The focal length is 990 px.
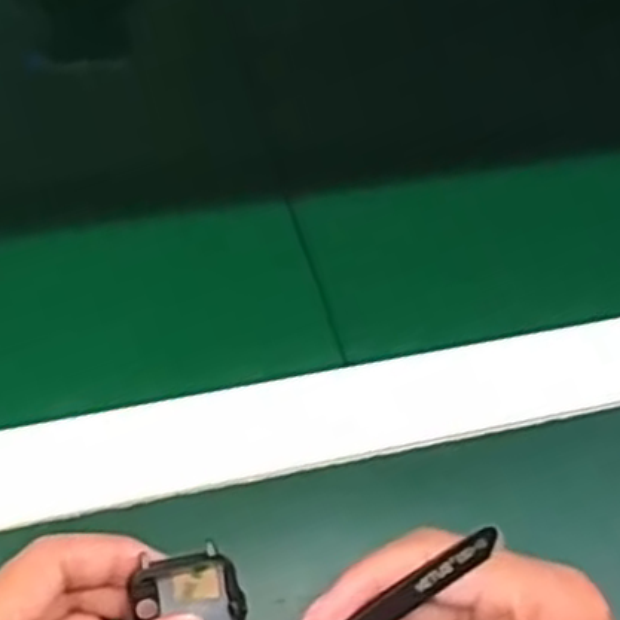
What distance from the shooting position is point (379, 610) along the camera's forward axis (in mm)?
338

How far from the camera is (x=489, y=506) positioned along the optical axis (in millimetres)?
429

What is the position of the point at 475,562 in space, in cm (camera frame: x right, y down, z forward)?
(5.2, 8.1, 33.8)

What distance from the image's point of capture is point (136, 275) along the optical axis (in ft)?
1.65

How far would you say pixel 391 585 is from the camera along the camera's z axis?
0.34m

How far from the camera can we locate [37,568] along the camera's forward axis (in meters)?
0.31

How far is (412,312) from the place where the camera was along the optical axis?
0.52 meters

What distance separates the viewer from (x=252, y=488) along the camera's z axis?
0.41 meters

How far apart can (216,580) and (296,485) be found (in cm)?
8.2

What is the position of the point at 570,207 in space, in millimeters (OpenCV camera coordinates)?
(140, -58, 564)

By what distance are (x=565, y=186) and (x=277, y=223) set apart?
7.10 inches

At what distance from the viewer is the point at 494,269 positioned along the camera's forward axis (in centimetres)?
54.8

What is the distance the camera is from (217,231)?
49.5 cm

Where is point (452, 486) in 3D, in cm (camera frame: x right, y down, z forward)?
(5.7, 7.3, 43.0)

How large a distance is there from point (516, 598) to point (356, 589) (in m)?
0.05
